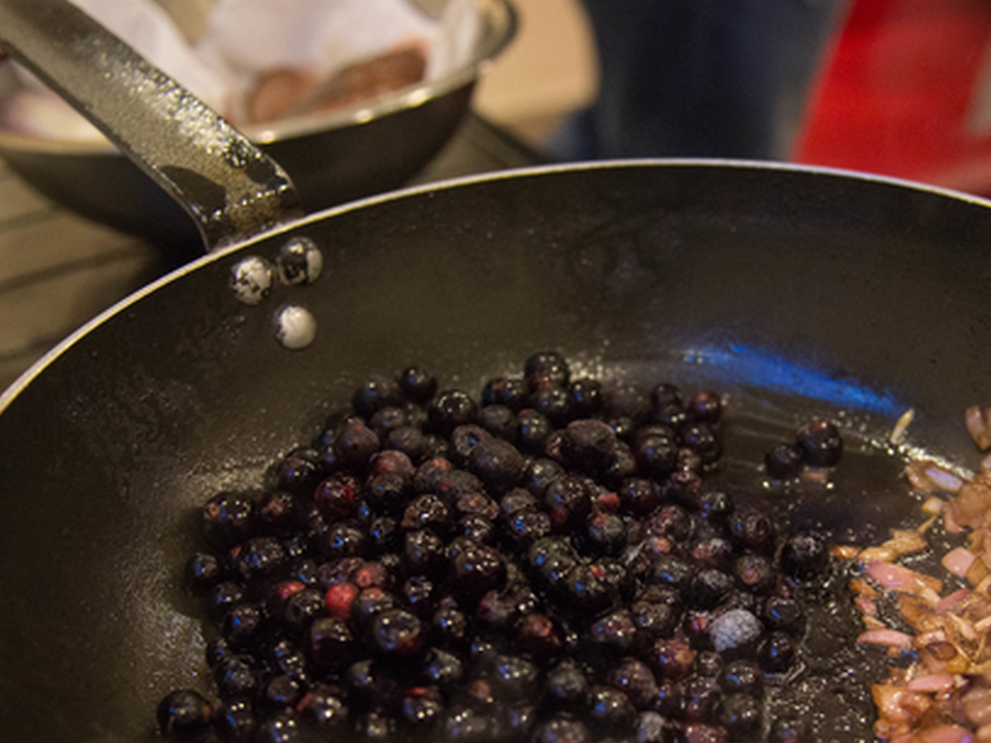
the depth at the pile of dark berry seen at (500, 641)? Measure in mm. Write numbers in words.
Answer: Three hundred five millimetres
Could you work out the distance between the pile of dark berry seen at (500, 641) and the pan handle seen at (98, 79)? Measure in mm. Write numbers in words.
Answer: One hundred seventy millimetres
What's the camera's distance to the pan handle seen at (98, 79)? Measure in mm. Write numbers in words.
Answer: Three hundred thirty-three millimetres
